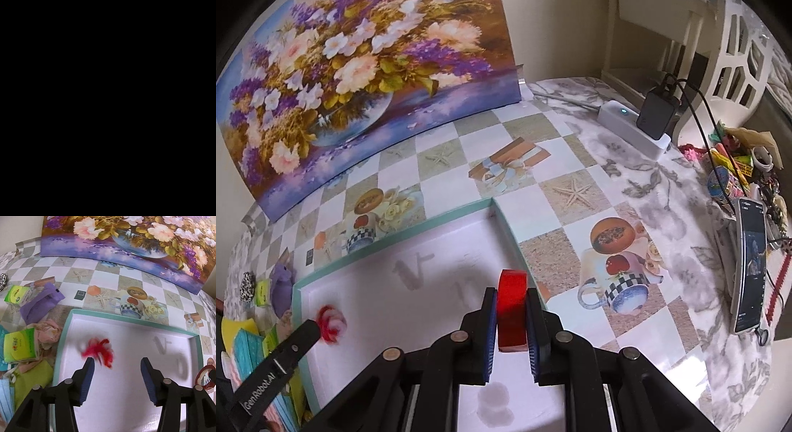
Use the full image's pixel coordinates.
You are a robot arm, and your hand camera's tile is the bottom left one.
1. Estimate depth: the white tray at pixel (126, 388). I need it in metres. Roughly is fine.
The camera is 0.16 metres from the white tray at pixel (126, 388).
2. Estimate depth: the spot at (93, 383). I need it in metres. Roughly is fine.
The camera is 0.16 metres from the spot at (93, 383).
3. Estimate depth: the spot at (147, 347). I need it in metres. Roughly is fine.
The camera is 0.20 metres from the spot at (147, 347).
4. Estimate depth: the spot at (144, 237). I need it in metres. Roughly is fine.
The camera is 0.23 metres from the spot at (144, 237).
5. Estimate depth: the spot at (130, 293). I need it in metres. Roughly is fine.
The camera is 0.26 metres from the spot at (130, 293).
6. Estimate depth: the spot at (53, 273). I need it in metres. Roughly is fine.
The camera is 0.25 metres from the spot at (53, 273).
